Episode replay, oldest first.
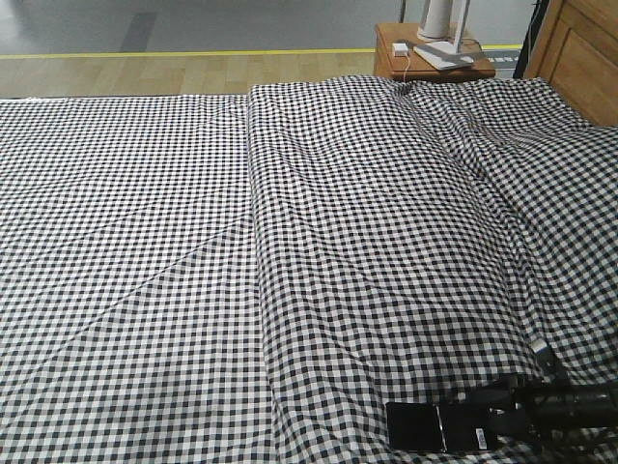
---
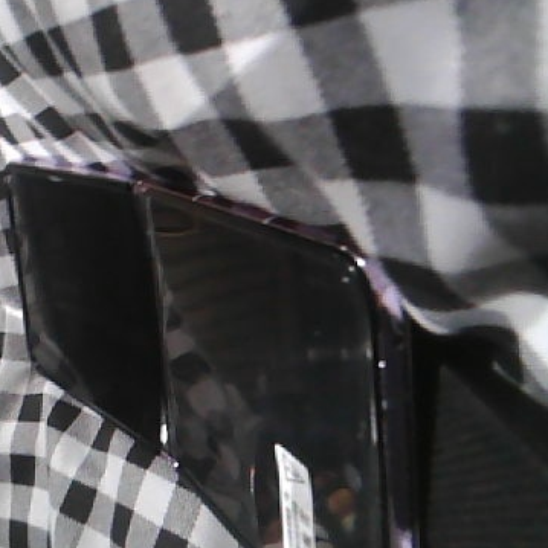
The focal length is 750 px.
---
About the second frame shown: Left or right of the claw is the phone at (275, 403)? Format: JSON {"estimate": "right"}
